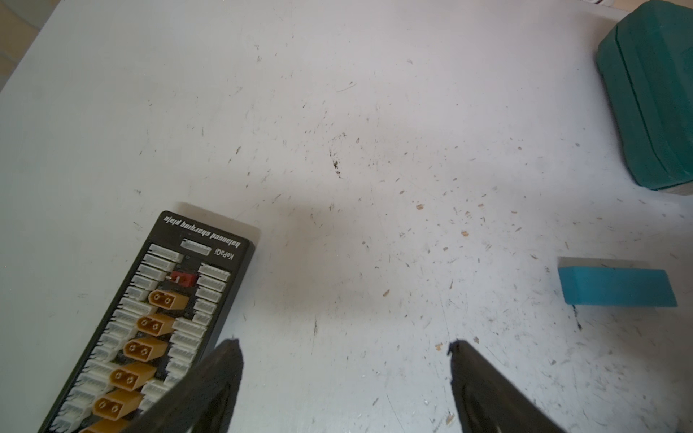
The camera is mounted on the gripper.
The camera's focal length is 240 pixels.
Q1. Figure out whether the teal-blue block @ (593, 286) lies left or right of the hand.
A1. right

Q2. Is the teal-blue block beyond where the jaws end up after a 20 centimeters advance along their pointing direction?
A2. no

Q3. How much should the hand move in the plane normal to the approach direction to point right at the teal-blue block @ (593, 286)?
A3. right by 20.7 centimeters; down by 5.4 centimeters

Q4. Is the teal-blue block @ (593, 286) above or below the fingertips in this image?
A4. above

